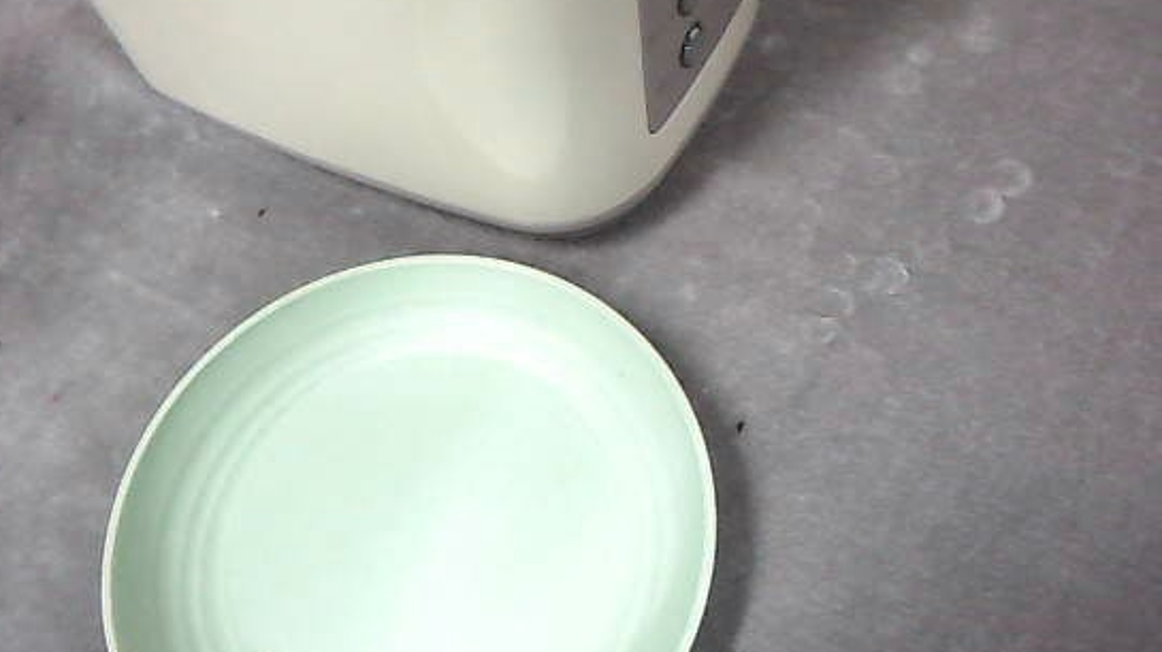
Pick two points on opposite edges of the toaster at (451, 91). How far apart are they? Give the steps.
True span: about 23.0 cm
Edges: (163, 91), (717, 91)
Span in pixels = 717 - 163 = 554 px
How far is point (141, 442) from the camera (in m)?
0.331
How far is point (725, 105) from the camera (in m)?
0.378
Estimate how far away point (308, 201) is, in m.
0.399
